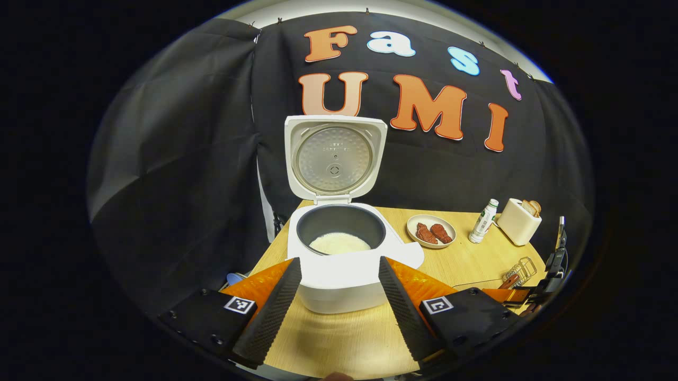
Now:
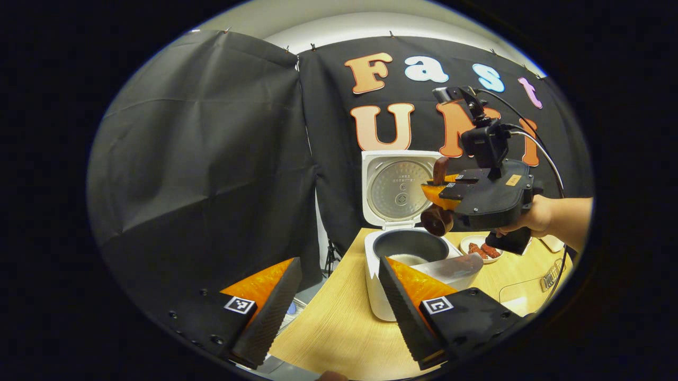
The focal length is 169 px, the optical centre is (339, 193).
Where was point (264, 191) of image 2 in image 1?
[201, 164]
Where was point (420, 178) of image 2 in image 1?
[356, 147]
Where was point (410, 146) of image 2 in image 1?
[358, 115]
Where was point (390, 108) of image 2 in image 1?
[341, 76]
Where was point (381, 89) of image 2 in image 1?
[335, 58]
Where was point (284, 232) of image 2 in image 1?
[223, 207]
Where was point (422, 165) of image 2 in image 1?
[359, 132]
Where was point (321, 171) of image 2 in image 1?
[263, 140]
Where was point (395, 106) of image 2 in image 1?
[348, 74]
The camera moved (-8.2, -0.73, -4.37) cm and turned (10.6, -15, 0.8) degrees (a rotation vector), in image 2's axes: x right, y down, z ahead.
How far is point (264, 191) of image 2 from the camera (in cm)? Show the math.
In image 1: (201, 164)
Lens distortion: too large to triangulate
Depth ~ 70.7 cm
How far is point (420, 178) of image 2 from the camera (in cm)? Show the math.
In image 1: (356, 147)
Lens distortion: too large to triangulate
Depth ~ 42.8 cm
